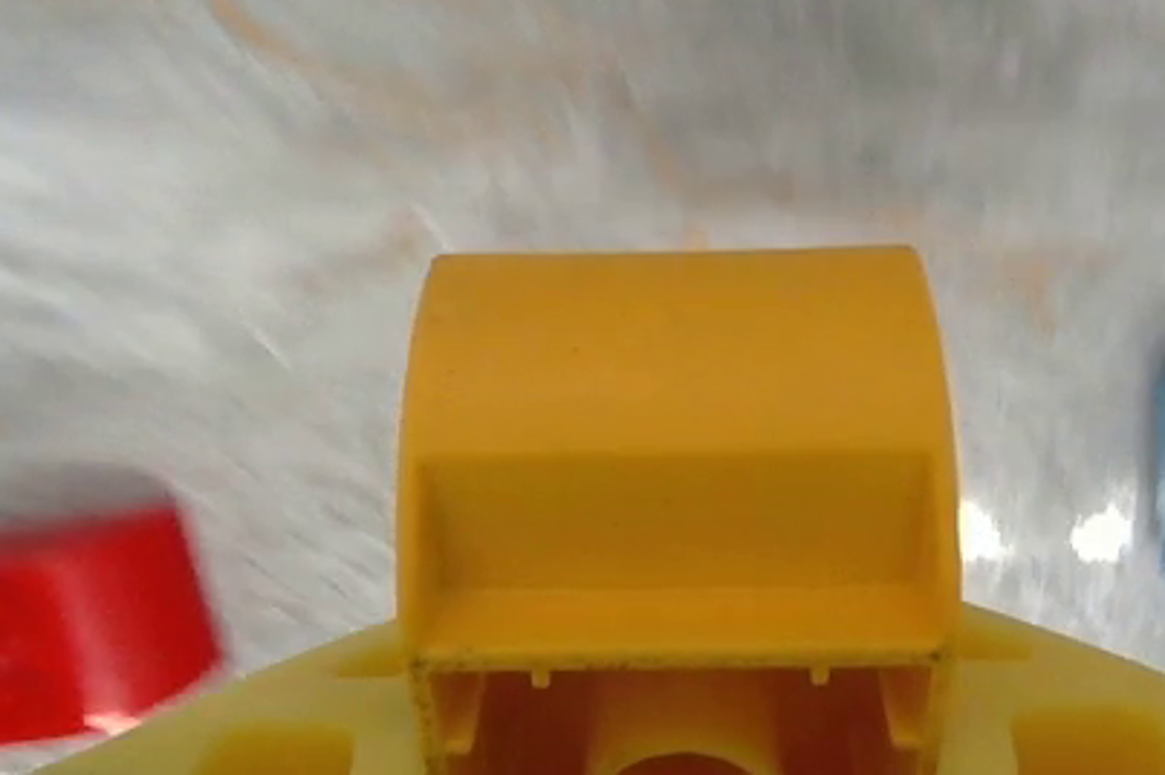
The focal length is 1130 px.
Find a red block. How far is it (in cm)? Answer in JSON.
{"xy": [67, 628], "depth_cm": 18.0}
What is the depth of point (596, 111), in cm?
17.3
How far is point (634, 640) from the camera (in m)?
0.06
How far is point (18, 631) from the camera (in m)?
0.18
